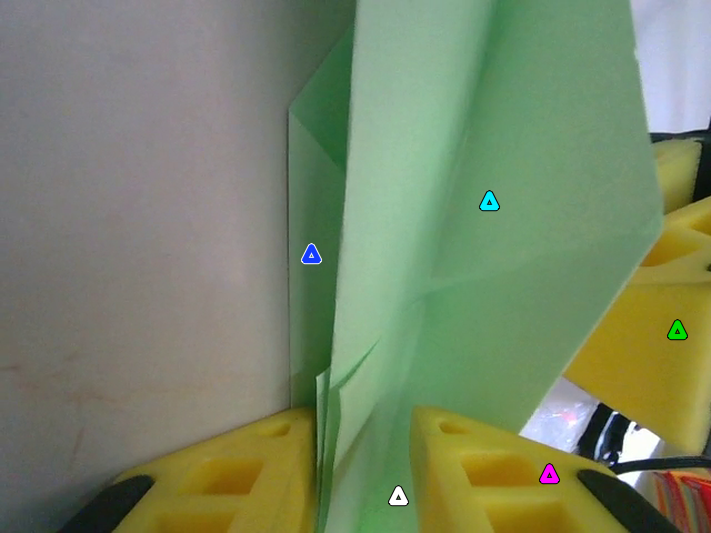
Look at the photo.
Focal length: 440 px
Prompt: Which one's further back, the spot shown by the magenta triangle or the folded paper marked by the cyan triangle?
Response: the folded paper marked by the cyan triangle

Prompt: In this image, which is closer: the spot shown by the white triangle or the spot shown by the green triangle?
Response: the spot shown by the green triangle

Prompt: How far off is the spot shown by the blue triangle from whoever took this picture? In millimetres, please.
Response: 82 millimeters

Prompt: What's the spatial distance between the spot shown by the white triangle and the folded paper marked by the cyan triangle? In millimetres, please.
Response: 72 millimeters

